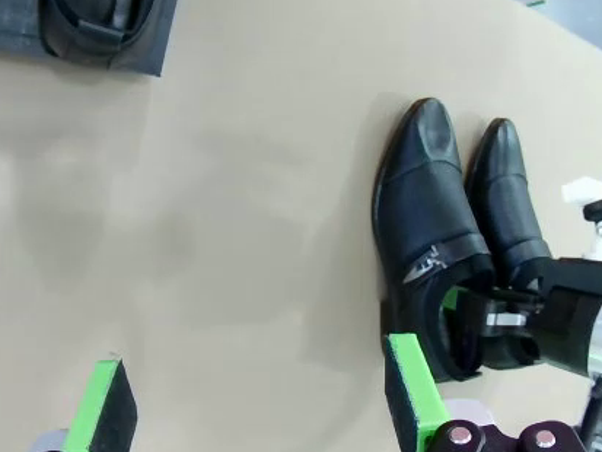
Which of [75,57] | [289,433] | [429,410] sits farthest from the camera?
[289,433]

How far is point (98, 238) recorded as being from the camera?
1.286ft

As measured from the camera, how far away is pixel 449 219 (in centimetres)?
47.8

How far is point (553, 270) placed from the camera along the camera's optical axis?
38.7 centimetres

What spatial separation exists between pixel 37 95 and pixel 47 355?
20.4cm

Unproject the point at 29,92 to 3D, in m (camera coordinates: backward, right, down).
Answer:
(-0.357, -0.204, -0.102)

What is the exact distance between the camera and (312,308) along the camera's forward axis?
1.614 feet

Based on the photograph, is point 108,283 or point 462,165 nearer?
point 108,283

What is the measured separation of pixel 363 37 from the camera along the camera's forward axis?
19.62 inches

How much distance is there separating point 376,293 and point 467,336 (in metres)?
0.103

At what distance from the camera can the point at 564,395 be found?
0.727 m

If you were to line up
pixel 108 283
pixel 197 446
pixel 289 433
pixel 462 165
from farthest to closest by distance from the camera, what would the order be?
1. pixel 462 165
2. pixel 289 433
3. pixel 197 446
4. pixel 108 283

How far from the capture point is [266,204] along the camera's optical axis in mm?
460

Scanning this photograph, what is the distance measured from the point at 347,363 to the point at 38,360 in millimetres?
292

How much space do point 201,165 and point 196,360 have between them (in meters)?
0.167

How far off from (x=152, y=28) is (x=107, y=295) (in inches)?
8.30

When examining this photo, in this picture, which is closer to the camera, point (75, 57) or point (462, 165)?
point (75, 57)

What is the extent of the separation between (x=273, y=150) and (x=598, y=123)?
0.556 meters

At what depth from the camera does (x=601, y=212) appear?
0.372 m

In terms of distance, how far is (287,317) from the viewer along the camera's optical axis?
47.9 centimetres

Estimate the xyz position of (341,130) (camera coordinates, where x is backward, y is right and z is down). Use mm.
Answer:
(-493, 39, -89)

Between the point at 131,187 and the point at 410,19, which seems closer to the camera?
the point at 131,187

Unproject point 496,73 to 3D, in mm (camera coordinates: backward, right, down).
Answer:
(-595, 239, -181)
